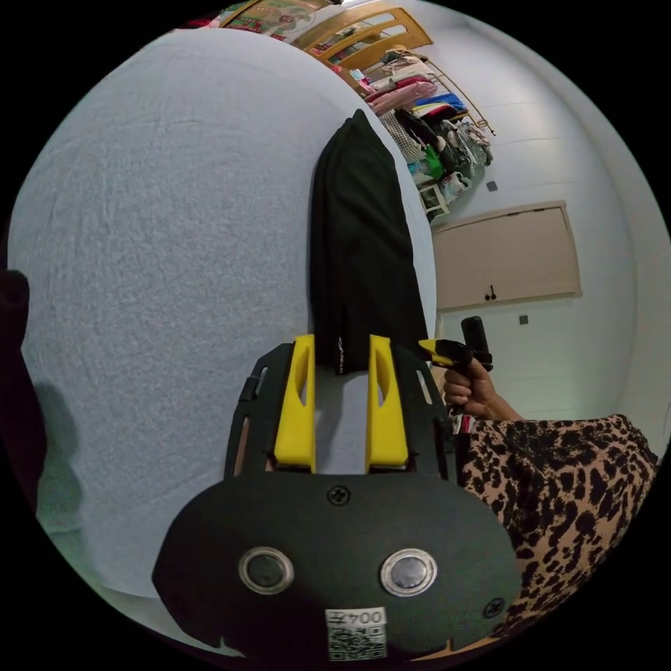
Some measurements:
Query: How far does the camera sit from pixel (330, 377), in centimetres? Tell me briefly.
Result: The camera sees pixel (330, 377) at a depth of 20.8 centimetres.
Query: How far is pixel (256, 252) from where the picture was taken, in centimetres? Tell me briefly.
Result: The distance from the camera to pixel (256, 252) is 15.0 centimetres.
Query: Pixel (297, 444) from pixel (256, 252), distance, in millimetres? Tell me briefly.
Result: Straight-line distance, pixel (297, 444) to pixel (256, 252): 151 millimetres.
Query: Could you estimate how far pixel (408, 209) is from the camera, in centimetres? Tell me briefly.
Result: Looking through the camera, pixel (408, 209) is about 46.4 centimetres away.
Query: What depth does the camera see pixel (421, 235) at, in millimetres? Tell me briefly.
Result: From where the picture was taken, pixel (421, 235) is about 527 millimetres away.
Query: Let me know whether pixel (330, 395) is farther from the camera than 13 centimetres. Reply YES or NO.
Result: YES
